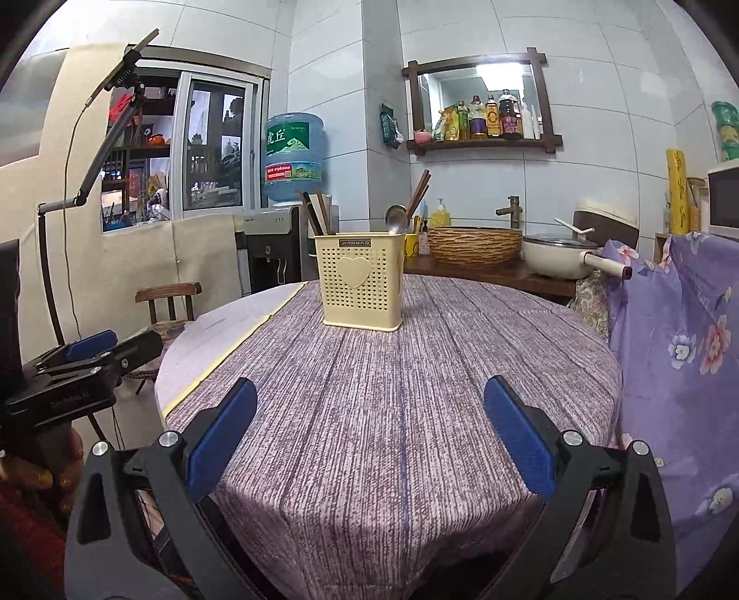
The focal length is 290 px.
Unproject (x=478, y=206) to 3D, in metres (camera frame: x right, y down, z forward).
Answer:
(0.513, -0.436, 1.240)

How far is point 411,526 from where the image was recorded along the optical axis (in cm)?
13.7

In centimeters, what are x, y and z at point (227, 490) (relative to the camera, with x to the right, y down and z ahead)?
(-11.0, 14.7, 16.0)

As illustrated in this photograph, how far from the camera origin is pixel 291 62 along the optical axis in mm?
1129

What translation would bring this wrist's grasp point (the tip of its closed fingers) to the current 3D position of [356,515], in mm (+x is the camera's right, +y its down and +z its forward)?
(-10, 106, 17)

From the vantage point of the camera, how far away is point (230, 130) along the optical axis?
1082 mm

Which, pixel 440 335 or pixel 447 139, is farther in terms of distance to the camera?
pixel 447 139

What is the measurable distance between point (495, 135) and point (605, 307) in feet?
2.822

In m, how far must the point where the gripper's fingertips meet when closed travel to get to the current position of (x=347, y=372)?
0.216

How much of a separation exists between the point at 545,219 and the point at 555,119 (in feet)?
1.638

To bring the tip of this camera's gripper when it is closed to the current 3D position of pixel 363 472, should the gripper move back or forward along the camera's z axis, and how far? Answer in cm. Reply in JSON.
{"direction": "forward", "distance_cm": 5.6}

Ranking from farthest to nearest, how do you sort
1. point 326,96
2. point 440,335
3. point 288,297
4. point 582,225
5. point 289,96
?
point 289,96 > point 326,96 > point 582,225 > point 288,297 > point 440,335

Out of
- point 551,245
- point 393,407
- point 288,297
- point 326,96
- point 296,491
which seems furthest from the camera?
point 326,96

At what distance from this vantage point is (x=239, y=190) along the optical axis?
3.841 ft

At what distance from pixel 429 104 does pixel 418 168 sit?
0.377 meters

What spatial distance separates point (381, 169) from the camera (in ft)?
3.815

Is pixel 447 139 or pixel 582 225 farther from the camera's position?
pixel 447 139

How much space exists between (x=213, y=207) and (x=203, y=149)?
0.292 m

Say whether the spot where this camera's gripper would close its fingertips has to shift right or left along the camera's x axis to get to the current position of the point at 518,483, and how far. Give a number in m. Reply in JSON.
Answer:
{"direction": "right", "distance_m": 0.108}

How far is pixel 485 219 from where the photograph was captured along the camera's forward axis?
1.238 metres

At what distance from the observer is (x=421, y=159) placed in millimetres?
1330

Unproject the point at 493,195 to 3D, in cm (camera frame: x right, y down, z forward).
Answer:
(57.5, -48.4, 118.7)

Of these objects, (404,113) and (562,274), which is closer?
(562,274)

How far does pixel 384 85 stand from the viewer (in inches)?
42.57

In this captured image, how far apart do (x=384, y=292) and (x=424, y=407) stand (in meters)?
0.217

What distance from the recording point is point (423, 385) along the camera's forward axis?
11.87 inches

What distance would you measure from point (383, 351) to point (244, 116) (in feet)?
4.320
